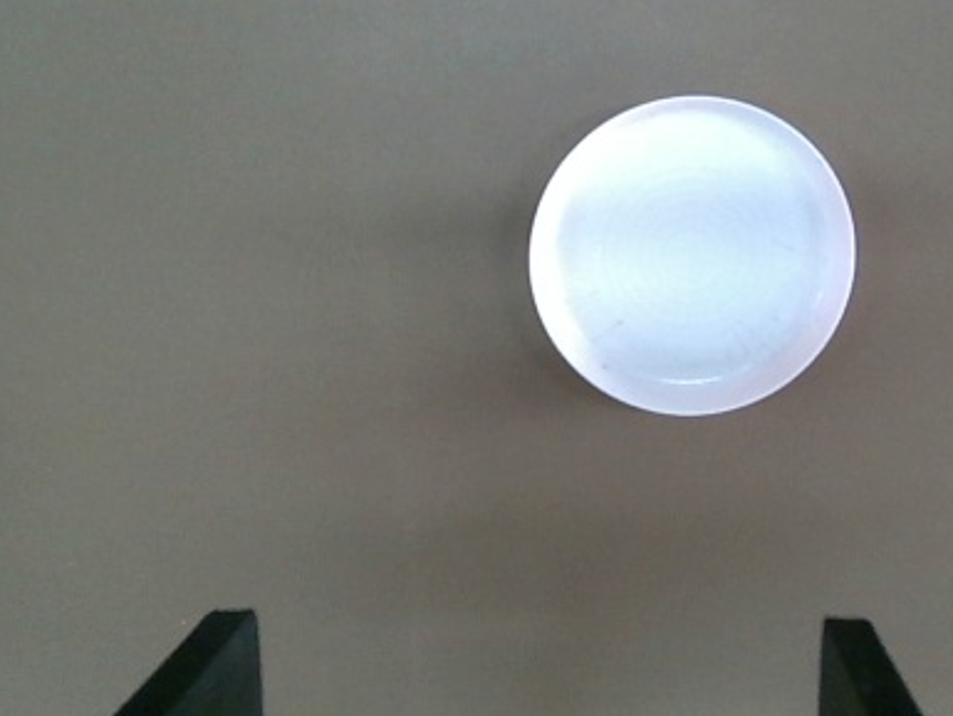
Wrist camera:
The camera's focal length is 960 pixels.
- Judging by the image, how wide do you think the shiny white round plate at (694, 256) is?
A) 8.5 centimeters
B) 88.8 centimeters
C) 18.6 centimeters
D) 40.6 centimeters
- C
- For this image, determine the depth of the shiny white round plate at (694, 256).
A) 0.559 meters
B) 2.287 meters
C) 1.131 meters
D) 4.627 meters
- A
